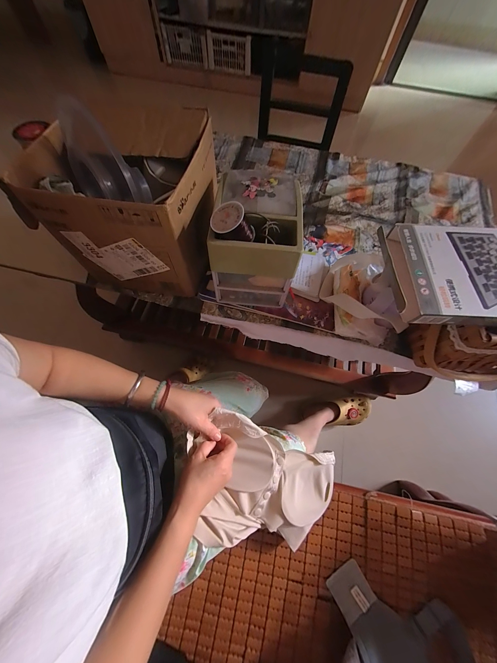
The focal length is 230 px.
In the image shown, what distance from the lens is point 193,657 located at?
407 millimetres

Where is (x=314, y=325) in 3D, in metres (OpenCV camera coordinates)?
(0.126, -0.012, 0.439)

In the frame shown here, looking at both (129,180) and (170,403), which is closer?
(129,180)

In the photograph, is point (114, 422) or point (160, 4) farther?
point (160, 4)

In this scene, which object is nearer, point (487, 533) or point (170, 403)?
point (170, 403)

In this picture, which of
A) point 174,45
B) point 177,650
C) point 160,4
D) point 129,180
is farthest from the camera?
point 174,45

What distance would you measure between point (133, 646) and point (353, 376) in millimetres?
744

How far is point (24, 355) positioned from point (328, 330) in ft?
1.550

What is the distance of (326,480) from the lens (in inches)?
17.86

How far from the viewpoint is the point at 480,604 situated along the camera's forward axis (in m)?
0.414

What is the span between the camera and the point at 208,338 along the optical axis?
814 mm

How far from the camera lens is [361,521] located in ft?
1.534

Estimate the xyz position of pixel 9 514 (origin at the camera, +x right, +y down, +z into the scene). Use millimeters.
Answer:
(-199, 152, 190)

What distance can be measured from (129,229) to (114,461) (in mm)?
297

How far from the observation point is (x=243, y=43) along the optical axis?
1535 mm

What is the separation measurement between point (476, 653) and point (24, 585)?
722 mm

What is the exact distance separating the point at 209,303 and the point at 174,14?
222.3cm

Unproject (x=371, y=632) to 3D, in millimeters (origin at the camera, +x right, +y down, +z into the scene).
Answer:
(206, 505, 383)

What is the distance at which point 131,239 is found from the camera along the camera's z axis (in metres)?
0.327

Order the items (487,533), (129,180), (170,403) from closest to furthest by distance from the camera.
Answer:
1. (129,180)
2. (170,403)
3. (487,533)

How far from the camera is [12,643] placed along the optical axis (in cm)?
15.2

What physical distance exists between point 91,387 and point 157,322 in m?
0.522

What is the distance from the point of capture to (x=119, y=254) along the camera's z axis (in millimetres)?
363
